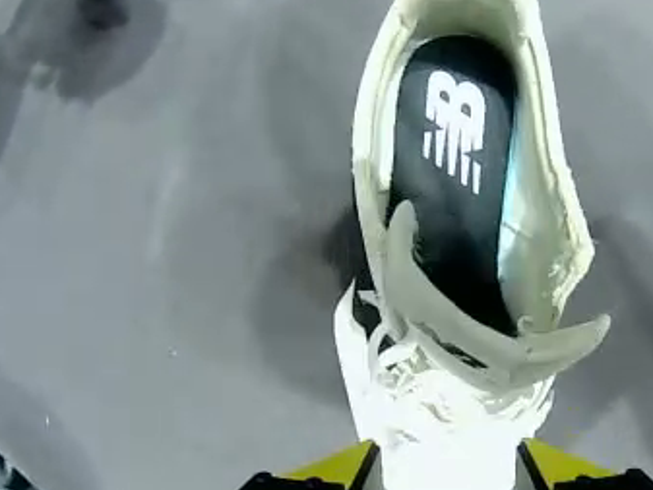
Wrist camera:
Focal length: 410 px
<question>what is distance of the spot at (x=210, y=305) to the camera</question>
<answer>0.255 metres.</answer>
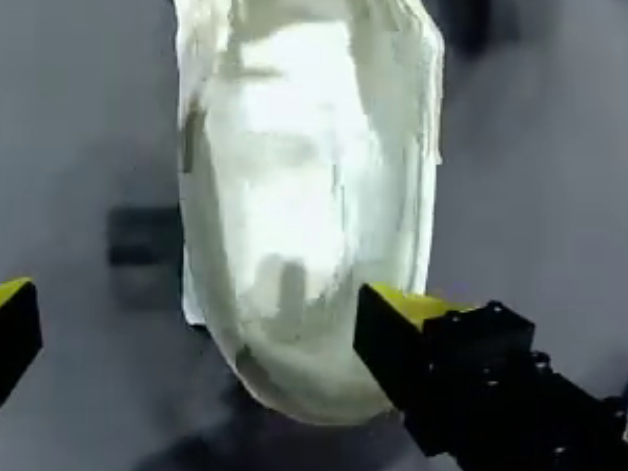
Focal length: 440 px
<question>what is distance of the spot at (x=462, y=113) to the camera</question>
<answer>0.237 metres.</answer>
